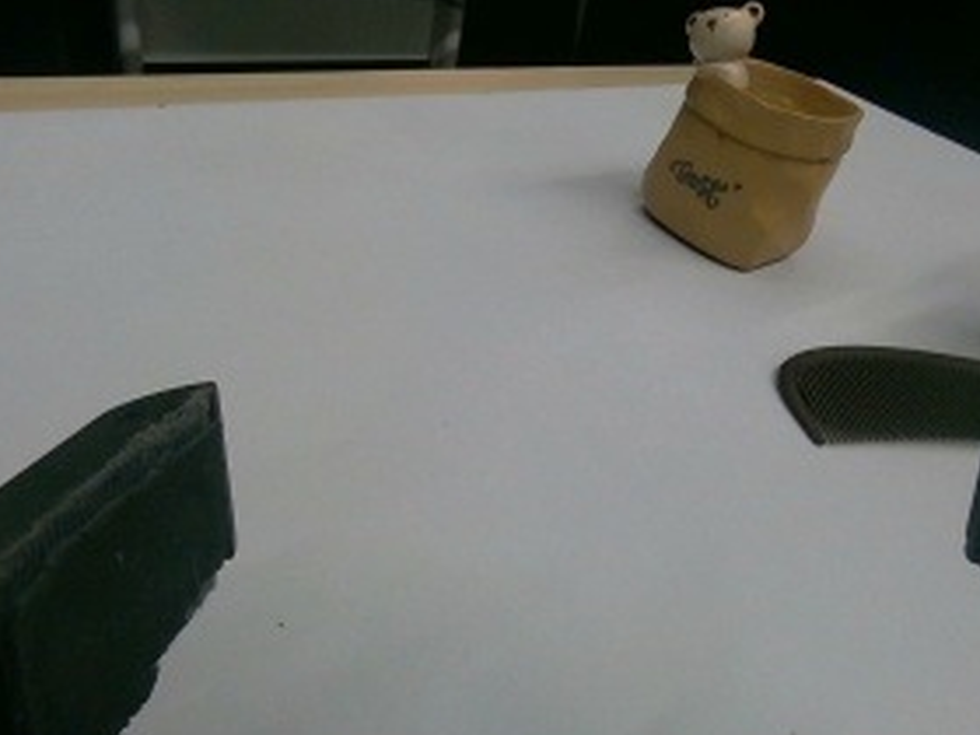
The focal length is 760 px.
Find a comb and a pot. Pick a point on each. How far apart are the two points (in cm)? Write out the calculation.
Comb: at (908, 397), depth: about 30.4 cm
Pot: at (750, 166), depth: about 33.2 cm
Gap in the image plane: about 11.4 cm
Depth gap = 33.2 - 30.4 = 2.8 cm
Distance = sqrt(gap in the image plane^2 + depth gap^2) = sqrt(11.4^2 + 2.8^2) = 11.7 cm
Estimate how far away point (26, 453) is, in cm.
19.6
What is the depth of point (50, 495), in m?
0.062
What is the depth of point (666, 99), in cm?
54.8
